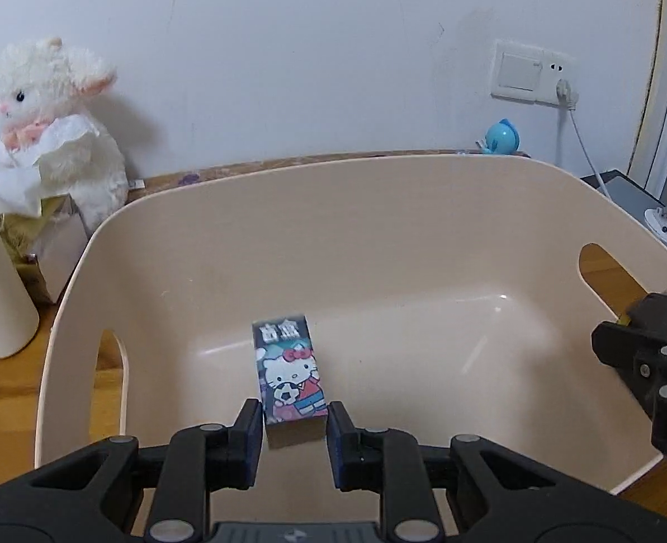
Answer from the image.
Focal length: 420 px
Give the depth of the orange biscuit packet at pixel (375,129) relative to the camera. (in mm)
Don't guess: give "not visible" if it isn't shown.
not visible
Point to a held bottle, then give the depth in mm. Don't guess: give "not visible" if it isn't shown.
not visible
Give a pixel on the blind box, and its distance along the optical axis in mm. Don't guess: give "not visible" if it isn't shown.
(291,378), 151 mm
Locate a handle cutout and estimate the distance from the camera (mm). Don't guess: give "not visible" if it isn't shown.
(601,268), 371 mm
